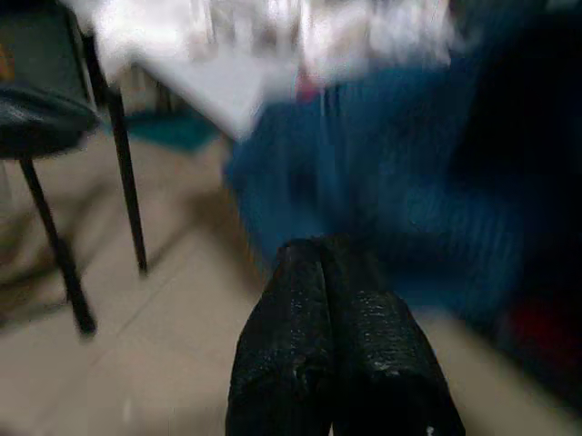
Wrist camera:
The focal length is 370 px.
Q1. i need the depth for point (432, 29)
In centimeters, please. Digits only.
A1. 33.3

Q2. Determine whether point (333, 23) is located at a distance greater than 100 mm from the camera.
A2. yes

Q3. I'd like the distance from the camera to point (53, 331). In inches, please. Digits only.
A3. 34.7

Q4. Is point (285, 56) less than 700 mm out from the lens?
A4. yes

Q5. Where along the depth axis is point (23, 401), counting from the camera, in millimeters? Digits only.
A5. 778

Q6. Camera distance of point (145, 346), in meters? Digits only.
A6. 0.878

